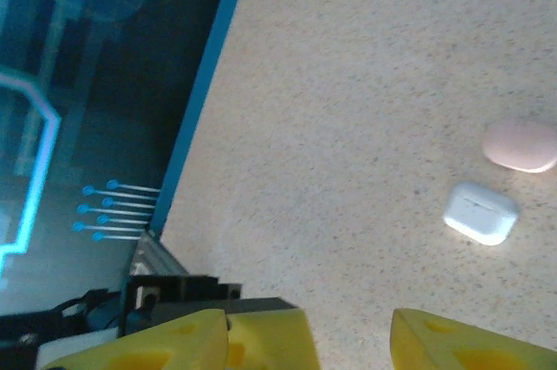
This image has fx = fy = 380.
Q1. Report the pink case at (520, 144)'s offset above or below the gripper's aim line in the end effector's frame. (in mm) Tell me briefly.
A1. The gripper should go 31 millimetres down.

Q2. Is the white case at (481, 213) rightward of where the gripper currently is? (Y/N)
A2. Y

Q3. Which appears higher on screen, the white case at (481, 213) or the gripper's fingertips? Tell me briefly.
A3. In the picture, the white case at (481, 213) appears higher than the gripper's fingertips.

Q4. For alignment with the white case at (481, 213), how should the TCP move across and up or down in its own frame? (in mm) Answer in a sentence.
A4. Move the gripper 152 millimetres to the right and 91 millimetres down.

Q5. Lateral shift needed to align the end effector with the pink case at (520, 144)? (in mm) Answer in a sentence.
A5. The horizontal offset in the image from the tool tip to the pink case at (520, 144) is 176 millimetres to the right.

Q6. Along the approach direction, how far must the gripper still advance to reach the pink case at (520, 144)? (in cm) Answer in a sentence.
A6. The forward distance from the fingertips along the gripper's axis to the pink case at (520, 144) is 22.3 centimetres.

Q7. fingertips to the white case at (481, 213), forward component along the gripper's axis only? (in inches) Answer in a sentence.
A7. Only counting the approach direction, the white case at (481, 213) is forward of the fingertip plane by 8.4 inches.

